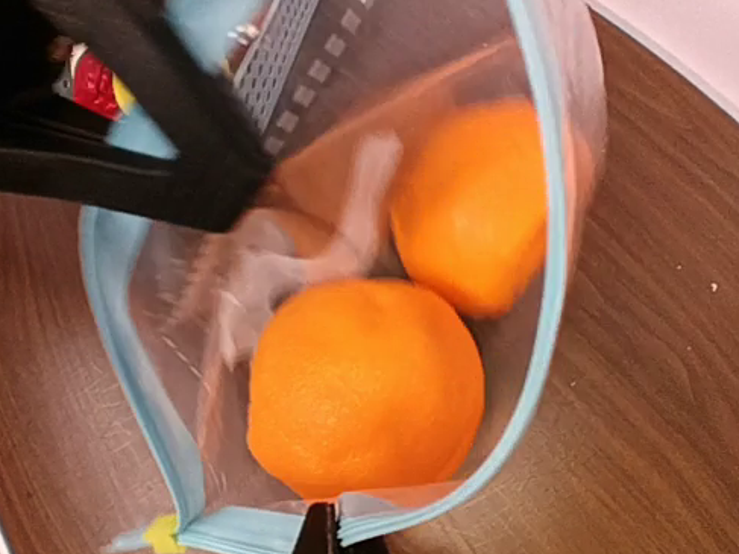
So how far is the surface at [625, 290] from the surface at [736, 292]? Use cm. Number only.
10
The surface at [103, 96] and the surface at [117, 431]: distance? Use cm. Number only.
24
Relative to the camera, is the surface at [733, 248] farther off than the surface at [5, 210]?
no
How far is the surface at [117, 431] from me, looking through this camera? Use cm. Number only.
32
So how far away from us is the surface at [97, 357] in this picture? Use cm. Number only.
34
